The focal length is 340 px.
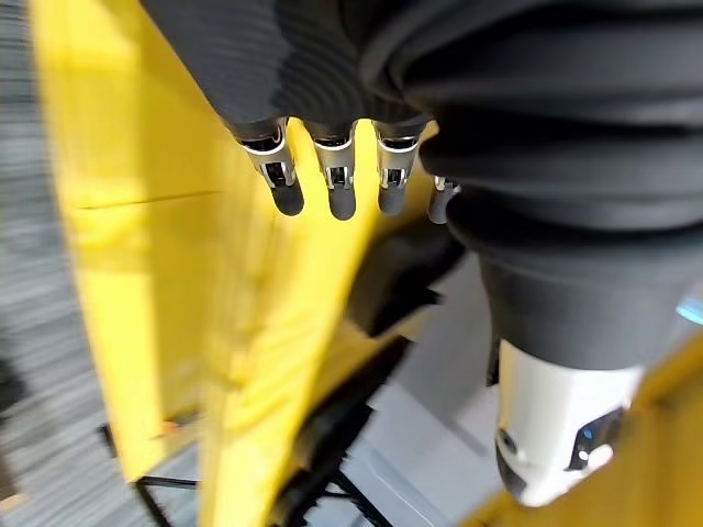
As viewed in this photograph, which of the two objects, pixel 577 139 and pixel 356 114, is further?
pixel 356 114

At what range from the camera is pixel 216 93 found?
83 mm

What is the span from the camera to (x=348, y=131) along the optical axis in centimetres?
12.6

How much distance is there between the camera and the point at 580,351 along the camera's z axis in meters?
0.07

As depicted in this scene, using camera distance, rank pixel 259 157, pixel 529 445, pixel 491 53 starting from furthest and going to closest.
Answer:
1. pixel 259 157
2. pixel 529 445
3. pixel 491 53

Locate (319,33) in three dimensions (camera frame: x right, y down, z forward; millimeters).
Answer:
(-7, -46, 63)

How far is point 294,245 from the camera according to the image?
0.29m

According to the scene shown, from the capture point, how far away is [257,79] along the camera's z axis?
7.7 centimetres

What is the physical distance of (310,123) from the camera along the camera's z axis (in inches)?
4.40

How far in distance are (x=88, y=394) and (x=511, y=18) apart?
51.64 inches

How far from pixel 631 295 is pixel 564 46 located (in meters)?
0.04

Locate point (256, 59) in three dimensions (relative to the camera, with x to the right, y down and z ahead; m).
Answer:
(-0.021, -0.046, 0.071)

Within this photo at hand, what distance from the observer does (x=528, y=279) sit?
0.07 metres

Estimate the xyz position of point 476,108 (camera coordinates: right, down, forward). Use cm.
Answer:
(1.9, -2.8, 5.5)

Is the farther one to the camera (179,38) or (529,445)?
(529,445)

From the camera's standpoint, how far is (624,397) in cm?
8.3

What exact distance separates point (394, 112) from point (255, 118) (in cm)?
3.6

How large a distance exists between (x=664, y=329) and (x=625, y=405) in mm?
26

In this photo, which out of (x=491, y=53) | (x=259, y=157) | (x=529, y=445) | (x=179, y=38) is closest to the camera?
(x=491, y=53)

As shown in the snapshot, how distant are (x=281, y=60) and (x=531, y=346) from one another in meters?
0.08

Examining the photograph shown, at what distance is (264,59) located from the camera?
71 mm

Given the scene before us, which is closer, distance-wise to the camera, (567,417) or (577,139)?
(577,139)
